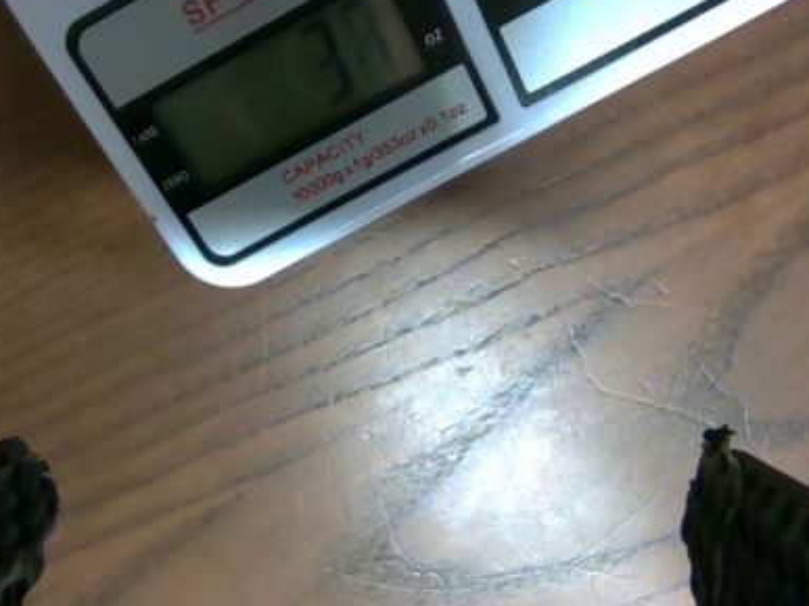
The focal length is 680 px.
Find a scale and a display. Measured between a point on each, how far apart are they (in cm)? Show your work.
Scale: at (312, 32), depth ≈ 13.2 cm
Display: at (260, 103), depth ≈ 13.5 cm
Gap in the image plane ≈ 1.7 cm
Depth gap = 13.5 - 13.2 = 0.3 cm
Straight-line distance = √(gap in the image plane² + depth gap²) = √(1.7² + 0.3²) = 1.7 cm
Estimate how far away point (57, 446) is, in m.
0.17
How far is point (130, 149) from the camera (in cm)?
13.6
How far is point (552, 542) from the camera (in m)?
0.18
